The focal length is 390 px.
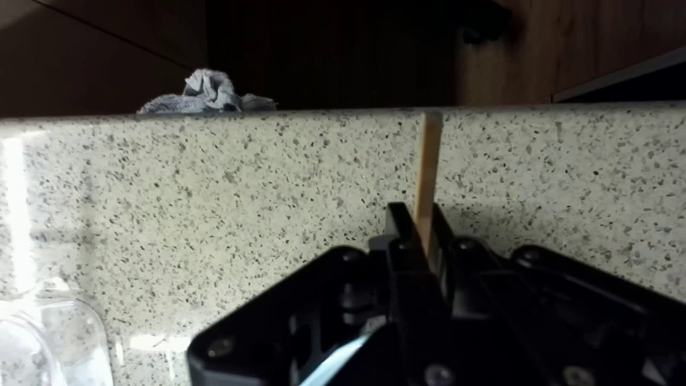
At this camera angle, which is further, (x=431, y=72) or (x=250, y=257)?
(x=431, y=72)

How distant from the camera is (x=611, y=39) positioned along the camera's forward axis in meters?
1.02

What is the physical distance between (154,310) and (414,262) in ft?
0.84

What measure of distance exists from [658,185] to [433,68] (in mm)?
889

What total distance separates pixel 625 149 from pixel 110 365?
40.3 centimetres

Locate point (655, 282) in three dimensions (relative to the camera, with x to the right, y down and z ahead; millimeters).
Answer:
(204, 58, 258)

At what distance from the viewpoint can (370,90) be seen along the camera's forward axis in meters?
1.10

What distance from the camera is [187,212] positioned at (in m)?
0.29

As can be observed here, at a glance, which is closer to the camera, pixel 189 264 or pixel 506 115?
pixel 506 115

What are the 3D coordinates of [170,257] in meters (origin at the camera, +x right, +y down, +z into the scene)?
(-0.132, 0.047, 0.296)

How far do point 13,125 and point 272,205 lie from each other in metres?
0.21

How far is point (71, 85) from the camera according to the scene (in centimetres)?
59.4

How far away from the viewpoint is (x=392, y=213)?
0.507 feet

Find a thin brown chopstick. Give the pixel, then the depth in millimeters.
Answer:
(428, 161), 142 millimeters

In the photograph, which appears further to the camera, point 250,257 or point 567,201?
point 250,257

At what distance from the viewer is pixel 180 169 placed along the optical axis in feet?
0.95

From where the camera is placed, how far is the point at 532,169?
0.26 meters

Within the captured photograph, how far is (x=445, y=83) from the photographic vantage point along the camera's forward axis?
3.522 ft
